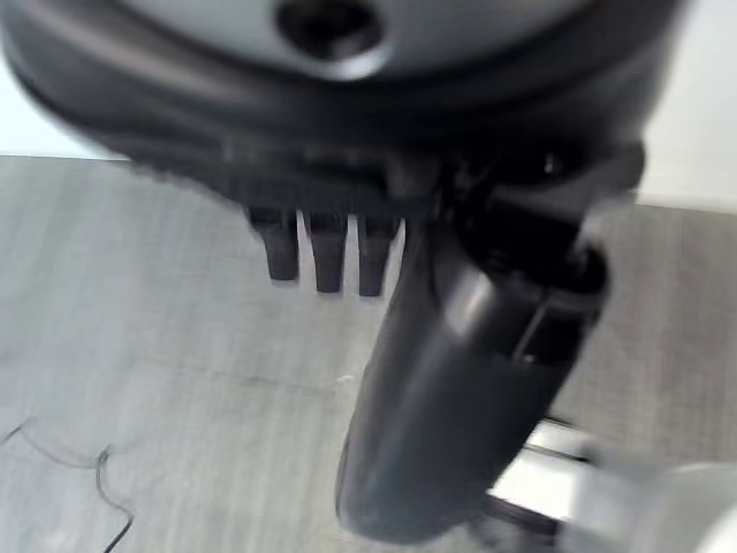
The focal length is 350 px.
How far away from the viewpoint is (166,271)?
2.133 ft

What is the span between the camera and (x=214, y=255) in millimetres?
640

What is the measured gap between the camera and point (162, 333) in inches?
24.94

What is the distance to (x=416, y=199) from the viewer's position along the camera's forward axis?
5.5 centimetres

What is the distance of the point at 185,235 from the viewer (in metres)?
0.655

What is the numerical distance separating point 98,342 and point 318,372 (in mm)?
429

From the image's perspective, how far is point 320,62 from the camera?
4.6 cm

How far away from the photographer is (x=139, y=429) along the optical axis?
24.35 inches

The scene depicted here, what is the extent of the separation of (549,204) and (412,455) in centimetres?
5.3

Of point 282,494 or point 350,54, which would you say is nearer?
point 350,54

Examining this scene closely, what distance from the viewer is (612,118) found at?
0.076 meters

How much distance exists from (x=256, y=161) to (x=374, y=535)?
0.097m

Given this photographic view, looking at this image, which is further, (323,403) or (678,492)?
(323,403)

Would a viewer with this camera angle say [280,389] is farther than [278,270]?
Yes

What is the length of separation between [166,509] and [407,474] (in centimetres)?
72.4

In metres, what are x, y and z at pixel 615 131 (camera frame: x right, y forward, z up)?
(0.053, 0.080, 0.036)

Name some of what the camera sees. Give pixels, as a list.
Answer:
- floor (137, 323)

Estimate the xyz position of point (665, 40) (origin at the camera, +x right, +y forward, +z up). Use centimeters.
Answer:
(8.7, 10.6, 7.7)
